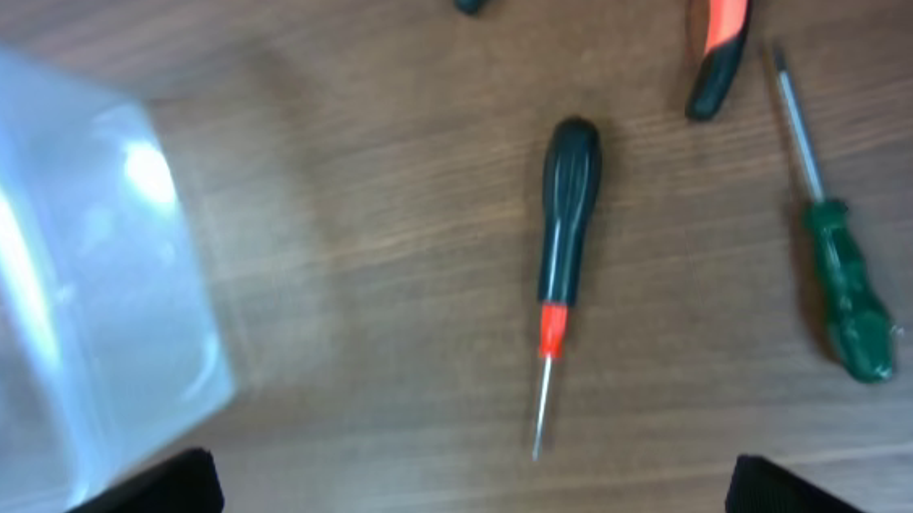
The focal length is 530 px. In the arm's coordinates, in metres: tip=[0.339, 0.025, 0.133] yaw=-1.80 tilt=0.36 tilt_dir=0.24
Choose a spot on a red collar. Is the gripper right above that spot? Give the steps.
Red collar: pixel (552, 330)
Spot straight below the gripper: (527, 327)
Gap right in the image ≈ 0.011 m
Gap up in the image ≈ 0.001 m
Image right, in the arm's axes = (cos(yaw), sin(yaw)) = (cos(-1.80), sin(-1.80)) = (-0.227, -0.974)
Image up, in the arm's axes = (-sin(yaw), cos(yaw)) = (0.974, -0.227)
Move = gap right × image right + gap up × image up = 0.011 × (-0.227, -0.974) + 0.001 × (0.974, -0.227) = (-0.002, -0.011) m
Goal = tip + move = (0.339, 0.025) + (-0.002, -0.011) = (0.337, 0.014) m
Distance to move = √((-0.002)² + (-0.011)²) = 0.011 m
Lined up (within 0.02 m)? 0.011 < 0.02, so yes
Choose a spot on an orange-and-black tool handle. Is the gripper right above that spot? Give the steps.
Orange-and-black tool handle: pixel (713, 42)
Spot straight below the gripper: (527, 327)
Gap right in the image ≈ 0.069 m
Gap up in the image ≈ 0.115 m
Image right, in the arm's axes = (cos(yaw), sin(yaw)) = (cos(-1.80), sin(-1.80)) = (-0.227, -0.974)
Image up, in the arm's axes = (-sin(yaw), cos(yaw)) = (0.974, -0.227)
Move = gap right × image right + gap up × image up = 0.069 × (-0.227, -0.974) + 0.115 × (0.974, -0.227) = (0.096, -0.093) m
Goal = tip + move = (0.339, 0.025) + (0.096, -0.093) = (0.435, -0.068) m
Distance to move = √(0.096² + (-0.093)²) = 0.134 m
Lined up (within 0.02 m)? 0.134 ≥ 0.02, so no
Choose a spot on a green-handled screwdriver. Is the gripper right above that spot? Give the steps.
Green-handled screwdriver: pixel (842, 303)
Spot straight below the gripper: (527, 327)
Gap right in the image ≈ 0.122 m
Gap up in the image ≈ 0.016 m
Image right, in the arm's axes = (cos(yaw), sin(yaw)) = (cos(-1.80), sin(-1.80)) = (-0.227, -0.974)
Image up, in the arm's axes = (-sin(yaw), cos(yaw)) = (0.974, -0.227)
Move = gap right × image right + gap up × image up = 0.122 × (-0.227, -0.974) + 0.016 × (0.974, -0.227) = (-0.012, -0.122) m
Goal = tip + move = (0.339, 0.025) + (-0.012, -0.122) = (0.327, -0.097) m
Distance to move = √((-0.012)² + (-0.122)²) = 0.123 m
Lined up (within 0.02 m)? 0.123 ≥ 0.02, so no
